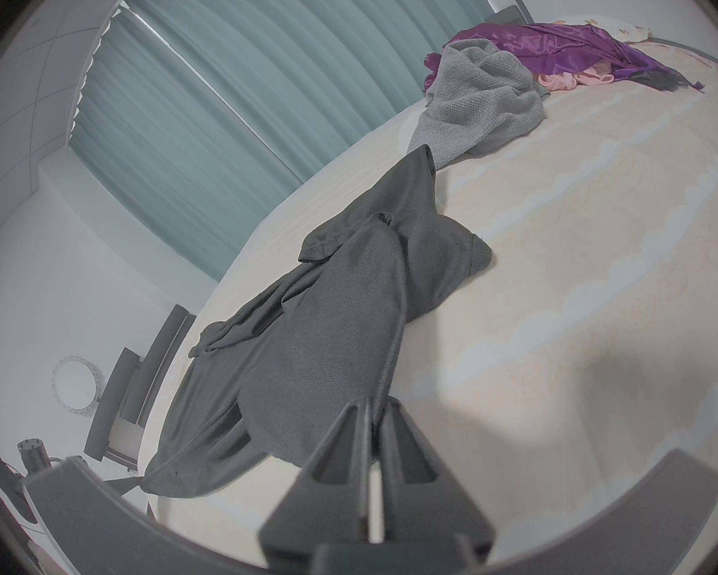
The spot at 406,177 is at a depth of 17.8 centimetres.
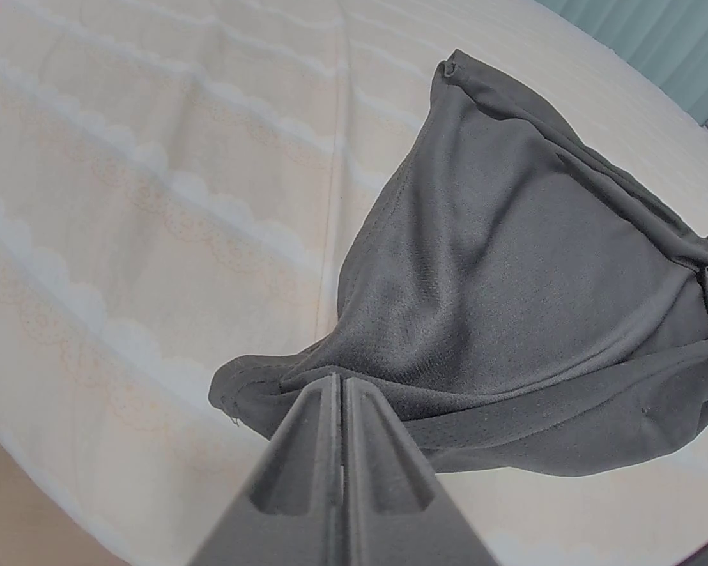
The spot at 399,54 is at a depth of 27.0 centimetres.
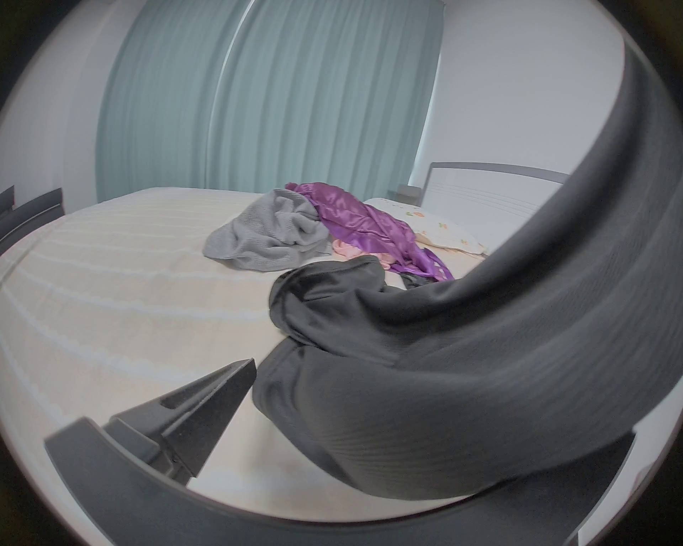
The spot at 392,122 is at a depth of 121.6 centimetres.
